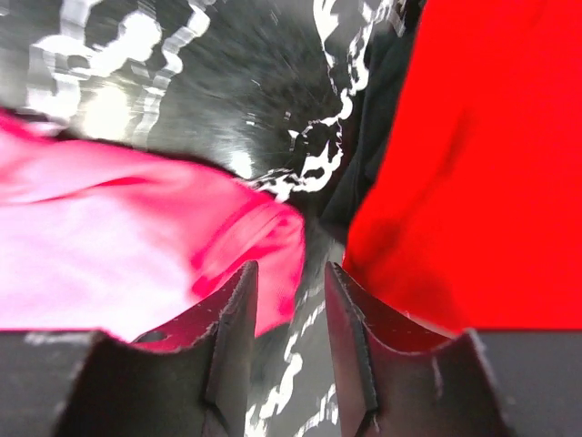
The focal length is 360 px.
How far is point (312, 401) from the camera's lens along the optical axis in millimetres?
237

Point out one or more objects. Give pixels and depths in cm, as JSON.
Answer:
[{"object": "red t-shirt", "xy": [482, 164], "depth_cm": 10.4}]

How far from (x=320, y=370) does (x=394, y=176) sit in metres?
0.149

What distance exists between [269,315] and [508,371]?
0.587ft

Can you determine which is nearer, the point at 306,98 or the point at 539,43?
the point at 539,43

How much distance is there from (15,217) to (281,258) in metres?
0.137

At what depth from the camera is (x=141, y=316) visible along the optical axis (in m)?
0.201

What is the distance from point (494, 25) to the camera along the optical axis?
10.9cm

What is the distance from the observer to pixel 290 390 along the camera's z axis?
0.234m

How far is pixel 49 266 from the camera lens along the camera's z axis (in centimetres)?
19.3

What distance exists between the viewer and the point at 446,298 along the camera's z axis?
0.111 m

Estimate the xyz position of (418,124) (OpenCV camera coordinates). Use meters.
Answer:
(0.046, -0.036, 0.131)

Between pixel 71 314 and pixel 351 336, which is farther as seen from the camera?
pixel 71 314

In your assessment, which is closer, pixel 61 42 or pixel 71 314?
pixel 61 42

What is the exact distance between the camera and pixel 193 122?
17.8 cm

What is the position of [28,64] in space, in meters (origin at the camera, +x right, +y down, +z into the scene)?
(-0.127, -0.076, 0.168)

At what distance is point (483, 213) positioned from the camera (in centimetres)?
10.3

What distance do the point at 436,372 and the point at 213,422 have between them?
49 mm
